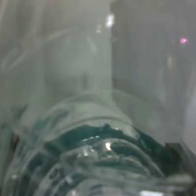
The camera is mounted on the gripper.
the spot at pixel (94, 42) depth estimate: 27.1cm
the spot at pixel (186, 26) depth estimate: 30.4cm
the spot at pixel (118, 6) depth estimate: 28.7cm
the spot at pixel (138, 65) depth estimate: 28.2cm
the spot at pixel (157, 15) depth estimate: 29.8cm
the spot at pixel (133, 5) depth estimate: 29.2cm
